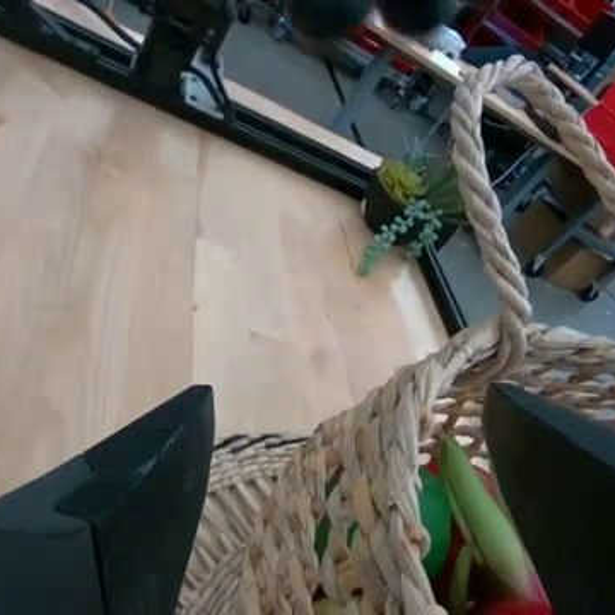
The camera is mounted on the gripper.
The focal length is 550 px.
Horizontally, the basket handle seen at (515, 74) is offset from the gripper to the right.
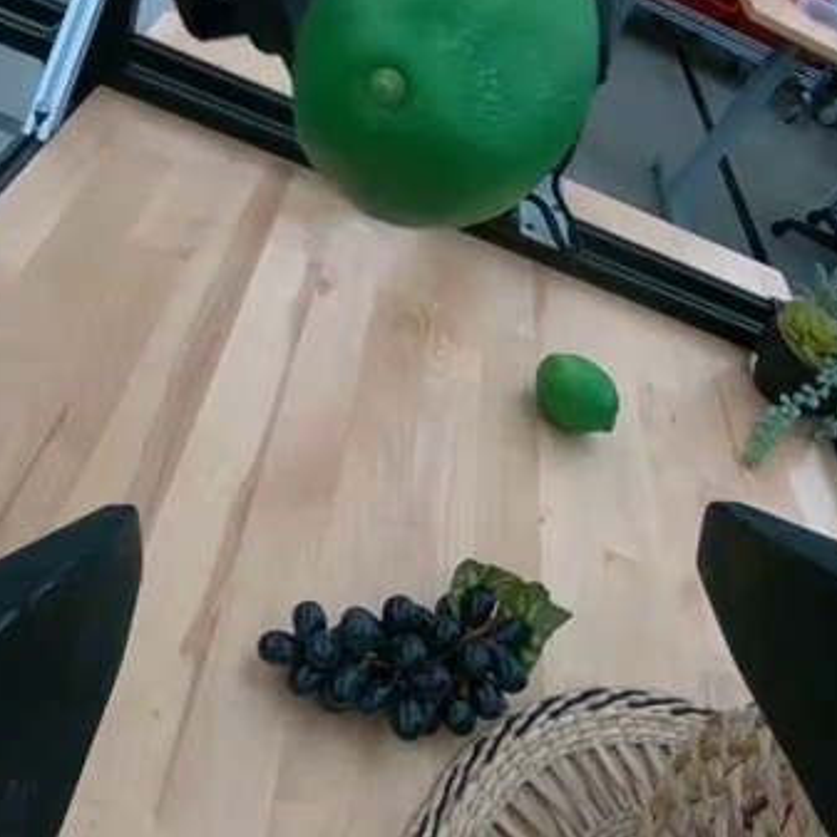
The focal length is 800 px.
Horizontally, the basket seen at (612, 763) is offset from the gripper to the right.
